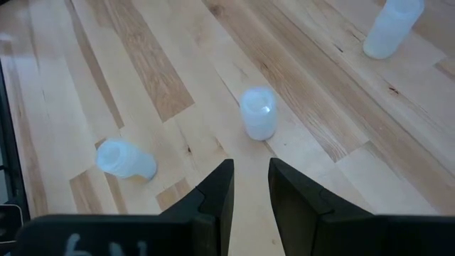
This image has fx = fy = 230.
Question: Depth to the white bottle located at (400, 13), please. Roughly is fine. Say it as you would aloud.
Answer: Eight inches.

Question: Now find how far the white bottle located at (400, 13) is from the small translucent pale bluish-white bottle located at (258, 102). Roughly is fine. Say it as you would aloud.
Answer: Six inches.

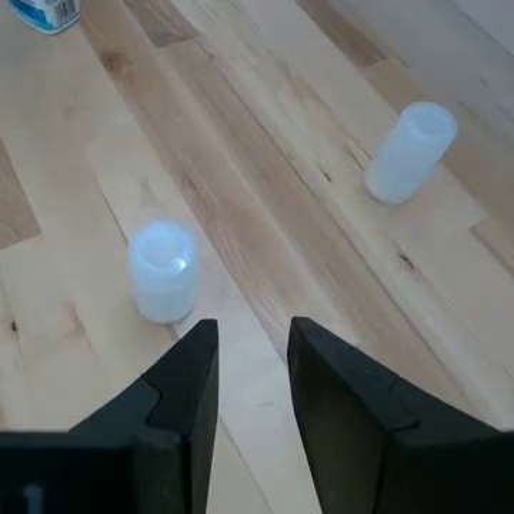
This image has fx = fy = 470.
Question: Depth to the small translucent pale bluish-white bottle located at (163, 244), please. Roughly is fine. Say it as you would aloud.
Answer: Eight inches.

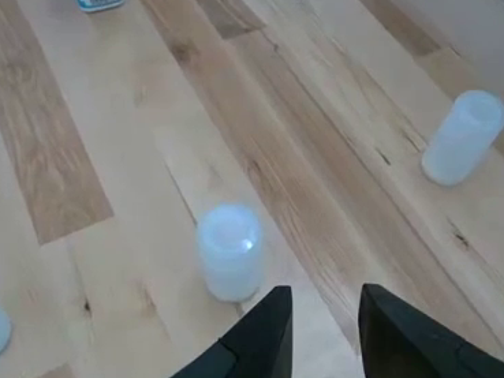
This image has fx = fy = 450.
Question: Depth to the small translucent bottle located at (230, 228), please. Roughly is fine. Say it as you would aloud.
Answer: Eight inches.

